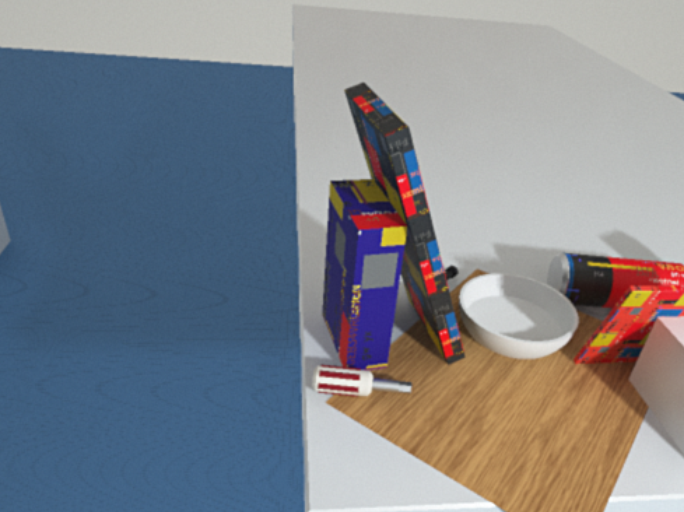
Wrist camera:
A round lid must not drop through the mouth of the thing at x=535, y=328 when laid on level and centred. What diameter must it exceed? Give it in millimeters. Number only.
106

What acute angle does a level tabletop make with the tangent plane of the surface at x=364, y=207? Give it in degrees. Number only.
0

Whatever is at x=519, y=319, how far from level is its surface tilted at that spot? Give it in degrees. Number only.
0

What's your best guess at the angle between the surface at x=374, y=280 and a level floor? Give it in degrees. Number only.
90

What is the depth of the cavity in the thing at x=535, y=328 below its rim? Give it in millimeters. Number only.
21

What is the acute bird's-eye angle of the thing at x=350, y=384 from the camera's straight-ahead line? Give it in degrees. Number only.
87

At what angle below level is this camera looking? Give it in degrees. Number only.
31

